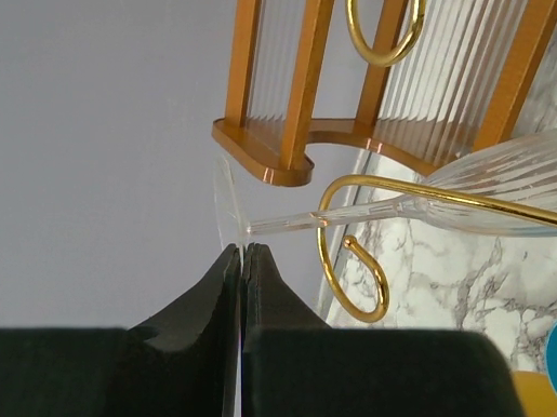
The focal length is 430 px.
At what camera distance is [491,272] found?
1.557 feet

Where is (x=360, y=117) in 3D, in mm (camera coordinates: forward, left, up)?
(398, -77, 86)

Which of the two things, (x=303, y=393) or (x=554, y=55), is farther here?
(x=554, y=55)

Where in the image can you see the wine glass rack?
[383,294]

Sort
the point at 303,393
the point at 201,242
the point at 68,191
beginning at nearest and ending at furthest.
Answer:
the point at 303,393 < the point at 68,191 < the point at 201,242

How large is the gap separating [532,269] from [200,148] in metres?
0.386

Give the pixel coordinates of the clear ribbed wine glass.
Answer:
[521, 189]

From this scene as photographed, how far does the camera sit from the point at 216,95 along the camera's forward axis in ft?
1.596

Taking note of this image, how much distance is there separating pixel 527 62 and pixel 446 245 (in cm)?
29.7

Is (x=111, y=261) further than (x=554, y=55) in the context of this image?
Yes

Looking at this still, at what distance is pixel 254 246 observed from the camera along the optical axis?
5.45 inches

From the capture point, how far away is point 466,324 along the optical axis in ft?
1.673

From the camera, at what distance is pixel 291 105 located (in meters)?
0.255

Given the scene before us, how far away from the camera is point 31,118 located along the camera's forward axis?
1.318 feet

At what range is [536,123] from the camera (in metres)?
0.415

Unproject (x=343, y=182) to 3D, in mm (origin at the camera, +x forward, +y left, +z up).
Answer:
(162, -25, 10)

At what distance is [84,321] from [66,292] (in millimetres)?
61

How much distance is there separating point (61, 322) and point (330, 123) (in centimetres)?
43.1

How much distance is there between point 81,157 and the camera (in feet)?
1.462
